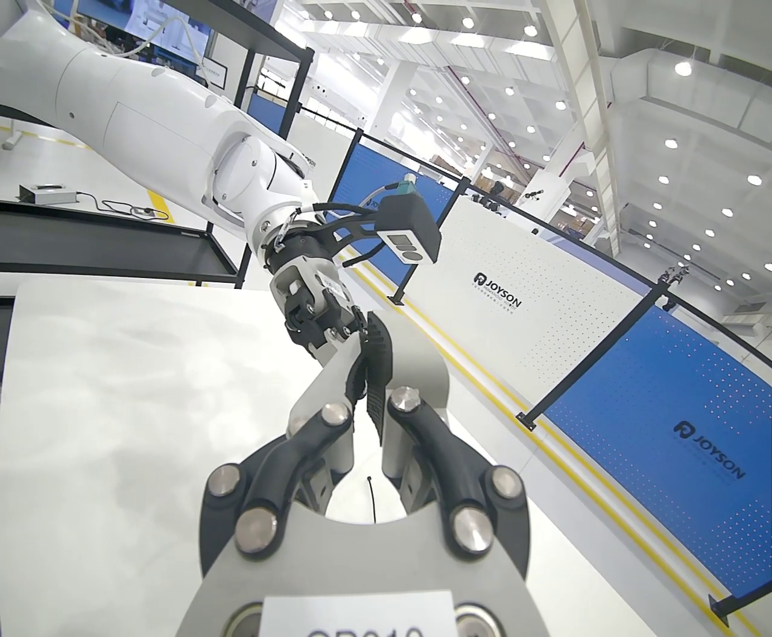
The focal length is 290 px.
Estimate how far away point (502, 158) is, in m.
5.488
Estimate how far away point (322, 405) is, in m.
0.090
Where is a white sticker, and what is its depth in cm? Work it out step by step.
Pixel: (427, 613)
Opposite edges: (262, 614), (454, 614)
Apparent size = 454 - 262 = 192 px
Actual size ~ 3.2 cm
Distance = focal length * actual size / apparent size = 290 * 3.2 / 192 = 4.8 cm
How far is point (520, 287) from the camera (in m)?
1.438
